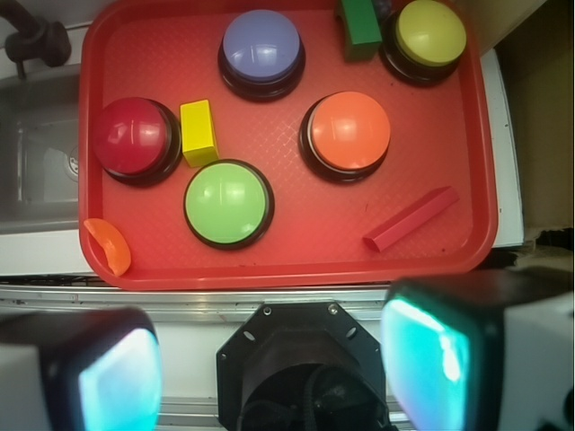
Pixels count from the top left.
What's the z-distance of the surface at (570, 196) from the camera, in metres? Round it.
0.25 m
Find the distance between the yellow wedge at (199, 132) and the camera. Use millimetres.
278 mm
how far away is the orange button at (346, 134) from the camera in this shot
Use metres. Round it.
0.26 m
